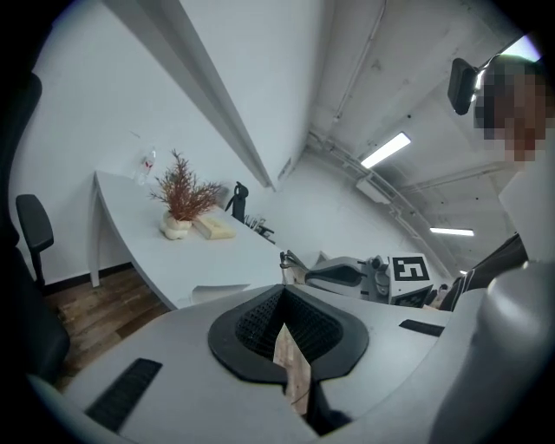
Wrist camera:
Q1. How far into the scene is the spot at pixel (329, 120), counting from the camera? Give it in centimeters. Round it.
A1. The spot at pixel (329, 120) sits about 224 cm away.

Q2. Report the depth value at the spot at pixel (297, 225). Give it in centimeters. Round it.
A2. 367 cm, roughly.

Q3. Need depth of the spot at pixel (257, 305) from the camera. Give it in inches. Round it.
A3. 3 in from the camera.

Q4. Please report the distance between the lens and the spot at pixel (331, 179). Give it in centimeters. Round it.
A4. About 360 cm from the camera.

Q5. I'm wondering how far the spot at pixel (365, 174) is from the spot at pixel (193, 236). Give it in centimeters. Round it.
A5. Estimated: 387 cm.

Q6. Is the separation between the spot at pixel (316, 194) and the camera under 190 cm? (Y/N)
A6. N

